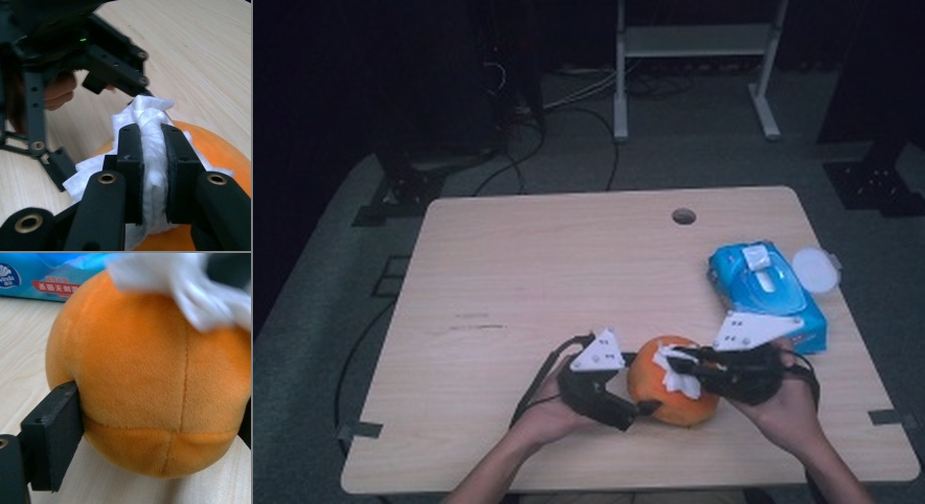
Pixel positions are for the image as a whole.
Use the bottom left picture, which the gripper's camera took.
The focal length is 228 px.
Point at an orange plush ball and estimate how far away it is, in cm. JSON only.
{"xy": [164, 383], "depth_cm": 7.0}
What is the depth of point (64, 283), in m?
0.259
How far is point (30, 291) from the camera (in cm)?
27.0
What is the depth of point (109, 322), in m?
0.071
